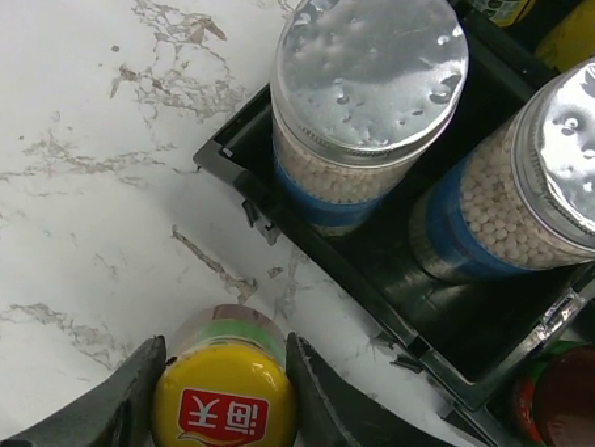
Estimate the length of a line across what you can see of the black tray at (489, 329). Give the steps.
Physical size: about 13.0 cm
Opposite edges: (340, 283), (543, 65)
Size in the image = sqrt((543 - 340)^2 + (283 - 65)^2) = 298 px
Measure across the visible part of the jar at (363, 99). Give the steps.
Physical size: about 5.6 cm
Opposite edges: (284, 30), (424, 151)
Size in the image = sqrt((424 - 284)^2 + (151 - 30)^2) = 185 px
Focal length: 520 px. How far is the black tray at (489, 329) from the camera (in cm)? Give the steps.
Distance from the camera = focal length * physical size / size in the image = 520 * 13.0 / 298 = 22.7 cm
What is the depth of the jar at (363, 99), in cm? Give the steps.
Distance from the camera = focal length * physical size / size in the image = 520 * 5.6 / 185 = 15.7 cm
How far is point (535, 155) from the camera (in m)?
0.145
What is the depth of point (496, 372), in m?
0.211
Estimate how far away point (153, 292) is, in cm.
30.7
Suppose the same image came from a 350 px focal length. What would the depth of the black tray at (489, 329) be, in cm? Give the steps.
Distance from the camera = focal length * physical size / size in the image = 350 * 13.0 / 298 = 15.3 cm
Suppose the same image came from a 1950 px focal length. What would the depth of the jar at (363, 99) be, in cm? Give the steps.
Distance from the camera = focal length * physical size / size in the image = 1950 * 5.6 / 185 = 59.0 cm
